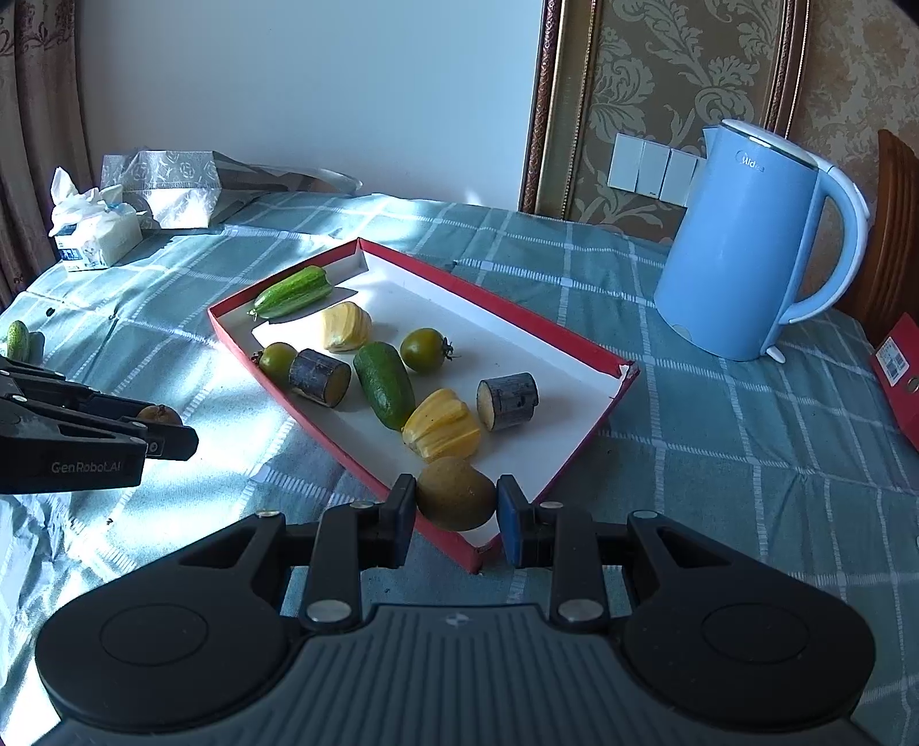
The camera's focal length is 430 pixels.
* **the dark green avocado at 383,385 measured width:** 1.3 inches
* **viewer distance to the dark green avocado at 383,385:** 11.3 inches
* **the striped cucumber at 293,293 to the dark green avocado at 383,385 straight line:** 6.1 inches
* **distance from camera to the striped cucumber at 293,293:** 14.7 inches
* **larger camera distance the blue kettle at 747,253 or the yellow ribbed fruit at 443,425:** The blue kettle
